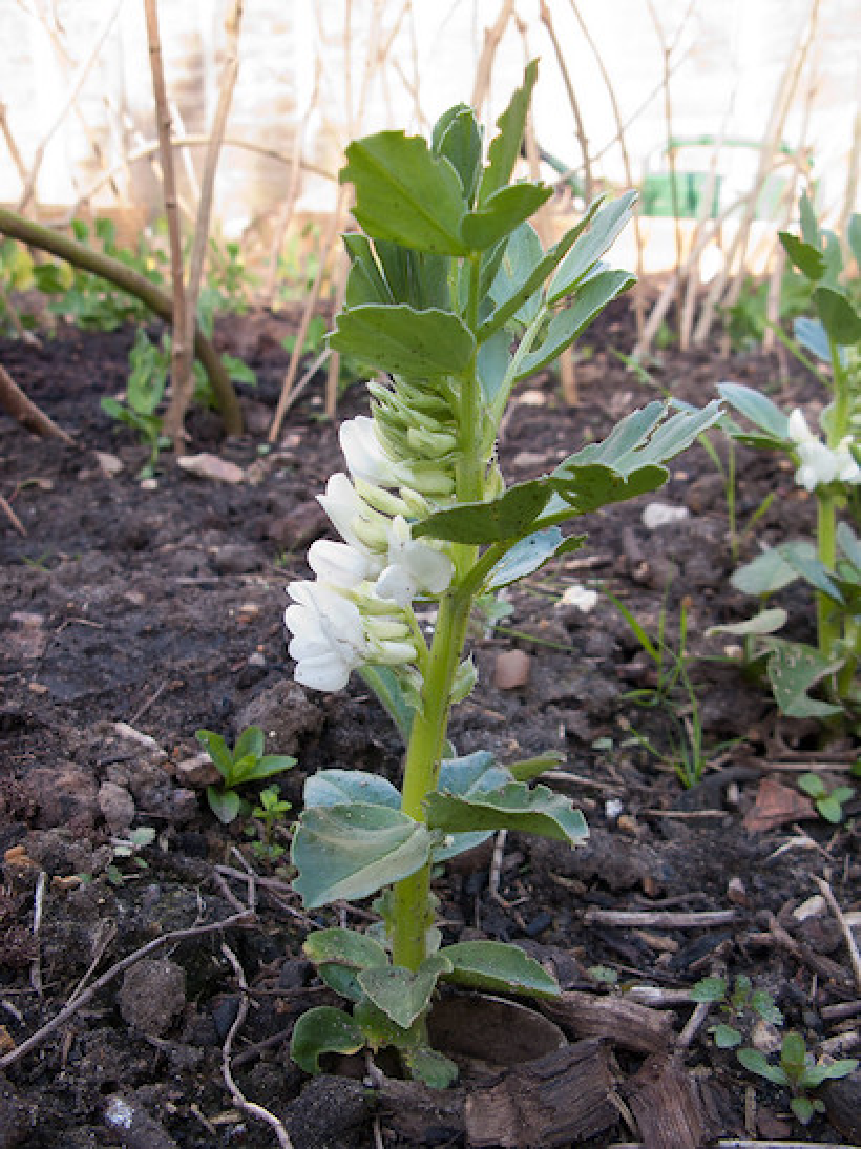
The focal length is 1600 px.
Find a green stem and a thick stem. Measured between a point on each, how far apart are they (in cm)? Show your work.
Green stem: pixel (828, 561), depth ≈ 69.3 cm
Thick stem: pixel (427, 776), depth ≈ 46.9 cm
Gap in the image plane ≈ 18.5 cm
Depth gap = 69.3 − 46.9 = 22.4 cm
Straight-line distance = √(gap in the image plane² + depth gap²) = √(18.5² + 22.4²) = 29.1 cm
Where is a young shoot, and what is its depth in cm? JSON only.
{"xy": [446, 553], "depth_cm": 44.9}
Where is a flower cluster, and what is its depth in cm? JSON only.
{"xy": [366, 566], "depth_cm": 44.8}
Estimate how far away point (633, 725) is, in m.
0.698
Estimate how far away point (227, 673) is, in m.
0.658
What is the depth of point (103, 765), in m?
0.581
